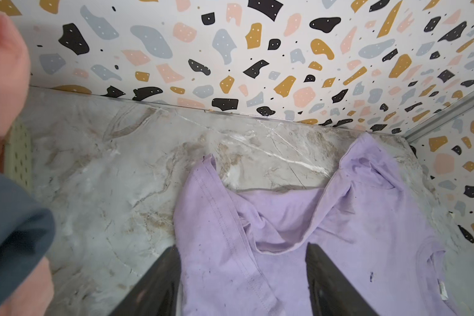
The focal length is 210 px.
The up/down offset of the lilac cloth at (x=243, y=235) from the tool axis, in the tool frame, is 17 cm down.
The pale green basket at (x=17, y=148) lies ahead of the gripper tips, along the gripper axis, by 13 cm.
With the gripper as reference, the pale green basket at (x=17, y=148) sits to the left.
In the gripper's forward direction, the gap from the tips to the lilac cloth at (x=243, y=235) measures 16 cm.
